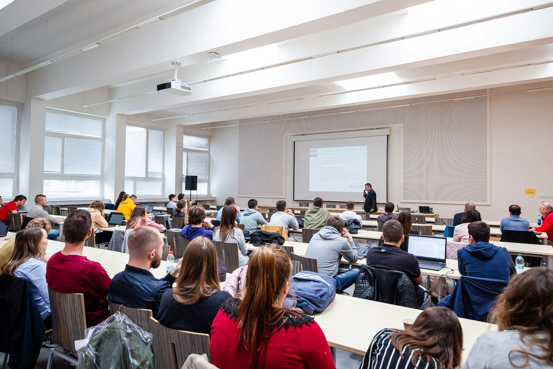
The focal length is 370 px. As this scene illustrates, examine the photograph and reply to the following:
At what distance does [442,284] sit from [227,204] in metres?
4.42

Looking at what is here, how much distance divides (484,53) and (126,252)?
19.4 ft

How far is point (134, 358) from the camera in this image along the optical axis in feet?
5.65

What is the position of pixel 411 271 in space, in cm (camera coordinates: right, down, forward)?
(106, 68, 285)

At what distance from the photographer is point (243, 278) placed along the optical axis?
8.16 ft

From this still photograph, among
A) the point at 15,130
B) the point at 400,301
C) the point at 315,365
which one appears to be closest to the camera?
the point at 315,365

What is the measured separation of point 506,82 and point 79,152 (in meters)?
11.5

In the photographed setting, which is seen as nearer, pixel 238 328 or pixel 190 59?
pixel 238 328

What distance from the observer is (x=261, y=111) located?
11.3 metres

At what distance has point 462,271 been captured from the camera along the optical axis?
2936 mm

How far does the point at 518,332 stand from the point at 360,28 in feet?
20.0

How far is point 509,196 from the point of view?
31.3 ft

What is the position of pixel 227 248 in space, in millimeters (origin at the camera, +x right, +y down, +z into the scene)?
(-526, 689, 4026)

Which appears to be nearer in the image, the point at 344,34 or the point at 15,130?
the point at 344,34

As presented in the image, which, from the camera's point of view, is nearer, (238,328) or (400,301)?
(238,328)

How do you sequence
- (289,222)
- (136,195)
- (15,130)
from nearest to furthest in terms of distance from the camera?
(289,222) → (15,130) → (136,195)

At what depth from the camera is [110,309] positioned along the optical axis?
2069 mm

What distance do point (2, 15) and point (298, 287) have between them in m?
6.03

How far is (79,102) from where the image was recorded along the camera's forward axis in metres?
11.1

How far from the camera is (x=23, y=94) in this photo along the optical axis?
9.85 m

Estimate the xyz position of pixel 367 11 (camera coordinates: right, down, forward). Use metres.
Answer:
(1.14, -2.16, 4.50)

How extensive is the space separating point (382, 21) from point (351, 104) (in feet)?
12.5

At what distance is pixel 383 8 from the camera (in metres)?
4.44
